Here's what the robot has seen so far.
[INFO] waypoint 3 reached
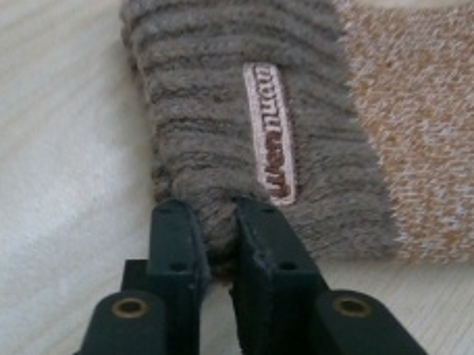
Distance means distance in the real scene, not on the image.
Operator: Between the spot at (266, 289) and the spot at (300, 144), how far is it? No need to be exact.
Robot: Approx. 55 mm.
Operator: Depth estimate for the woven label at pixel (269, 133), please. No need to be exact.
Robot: Approx. 119 mm.
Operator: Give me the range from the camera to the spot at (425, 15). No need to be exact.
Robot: Approx. 183 mm.
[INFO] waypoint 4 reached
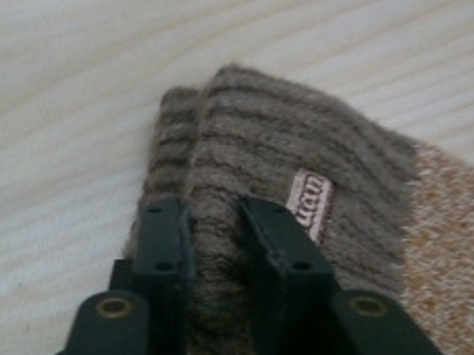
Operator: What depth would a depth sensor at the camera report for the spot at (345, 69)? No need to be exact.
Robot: Approx. 183 mm.
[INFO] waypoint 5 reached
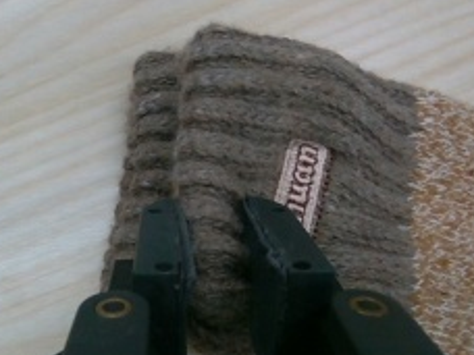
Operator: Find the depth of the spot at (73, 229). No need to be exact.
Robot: Approx. 127 mm.
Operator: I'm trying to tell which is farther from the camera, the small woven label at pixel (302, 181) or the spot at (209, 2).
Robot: The spot at (209, 2).
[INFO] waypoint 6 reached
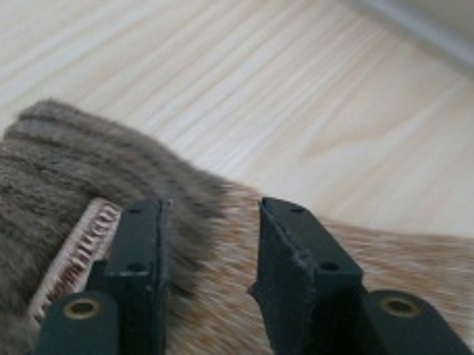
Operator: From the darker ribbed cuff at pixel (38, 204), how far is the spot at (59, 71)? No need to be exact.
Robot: Approx. 76 mm.
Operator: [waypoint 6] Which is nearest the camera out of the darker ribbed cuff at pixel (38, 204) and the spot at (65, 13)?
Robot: The darker ribbed cuff at pixel (38, 204).
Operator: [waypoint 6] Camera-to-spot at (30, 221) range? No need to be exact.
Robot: Approx. 133 mm.
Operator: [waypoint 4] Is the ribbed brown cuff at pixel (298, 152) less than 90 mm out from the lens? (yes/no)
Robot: No.
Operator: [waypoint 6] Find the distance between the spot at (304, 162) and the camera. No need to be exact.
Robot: Approx. 189 mm.
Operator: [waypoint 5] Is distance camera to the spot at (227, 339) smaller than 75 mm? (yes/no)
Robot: No.
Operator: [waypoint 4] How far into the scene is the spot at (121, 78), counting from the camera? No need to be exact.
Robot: Approx. 160 mm.
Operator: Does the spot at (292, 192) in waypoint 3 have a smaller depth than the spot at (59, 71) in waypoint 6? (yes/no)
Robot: Yes.
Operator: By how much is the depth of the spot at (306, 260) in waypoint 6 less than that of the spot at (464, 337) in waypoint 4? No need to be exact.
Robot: 61 mm.
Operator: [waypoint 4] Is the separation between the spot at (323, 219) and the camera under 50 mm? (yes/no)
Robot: No.
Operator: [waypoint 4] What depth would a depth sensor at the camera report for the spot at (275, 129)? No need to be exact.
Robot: Approx. 119 mm.
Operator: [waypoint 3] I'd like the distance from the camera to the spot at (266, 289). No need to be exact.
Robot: Approx. 76 mm.
